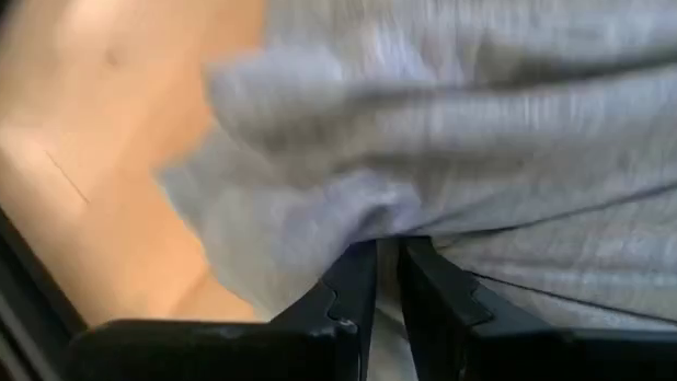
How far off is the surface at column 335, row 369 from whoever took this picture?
Around 3.6 cm.
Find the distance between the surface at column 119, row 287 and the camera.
Roughly 15.0 cm.
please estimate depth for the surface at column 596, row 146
9.0 cm from the camera.
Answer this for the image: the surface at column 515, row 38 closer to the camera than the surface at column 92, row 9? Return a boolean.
true
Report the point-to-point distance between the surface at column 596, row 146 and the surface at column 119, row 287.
~17.8 cm
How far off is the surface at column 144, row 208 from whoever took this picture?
14.6 cm, roughly.
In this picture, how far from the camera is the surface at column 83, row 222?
Roughly 15.6 cm.
